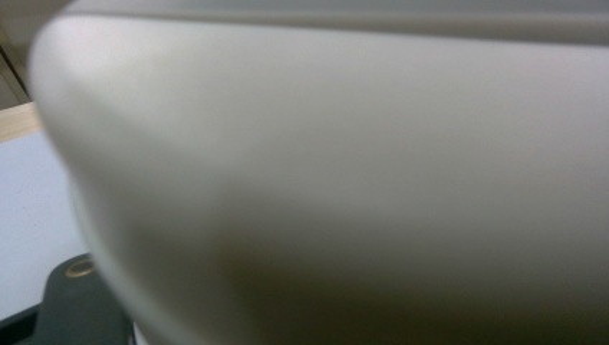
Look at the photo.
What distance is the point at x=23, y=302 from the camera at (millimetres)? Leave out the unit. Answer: 121
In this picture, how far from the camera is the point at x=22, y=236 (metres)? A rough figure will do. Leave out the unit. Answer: 0.15
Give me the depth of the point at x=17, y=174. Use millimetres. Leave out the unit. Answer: 182
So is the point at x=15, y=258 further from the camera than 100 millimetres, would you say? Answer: Yes.
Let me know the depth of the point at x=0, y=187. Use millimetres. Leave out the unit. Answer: 174
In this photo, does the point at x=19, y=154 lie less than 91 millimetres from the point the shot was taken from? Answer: No.
